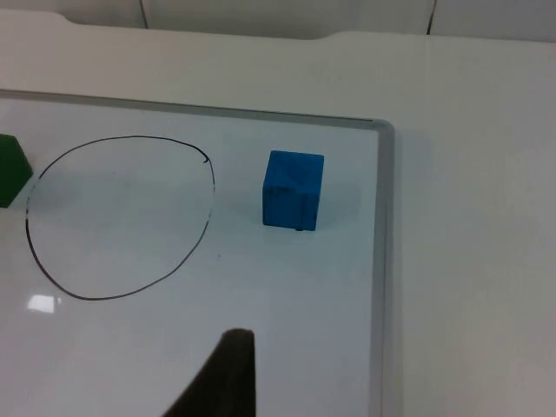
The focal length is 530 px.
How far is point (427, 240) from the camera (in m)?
0.48
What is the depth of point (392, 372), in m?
0.40
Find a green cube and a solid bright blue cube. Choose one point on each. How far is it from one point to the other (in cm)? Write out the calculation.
Green cube: at (16, 171), depth ≈ 51.6 cm
Solid bright blue cube: at (294, 174), depth ≈ 46.4 cm
Gap across the image ≈ 26.7 cm
Depth gap = 51.6 − 46.4 = 5.2 cm
Distance = √(gap across the image² + depth gap²) = √(26.7² + 5.2²) = 27.2 cm
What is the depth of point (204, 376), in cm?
9.5
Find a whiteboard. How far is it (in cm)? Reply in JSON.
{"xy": [122, 356], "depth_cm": 40.8}
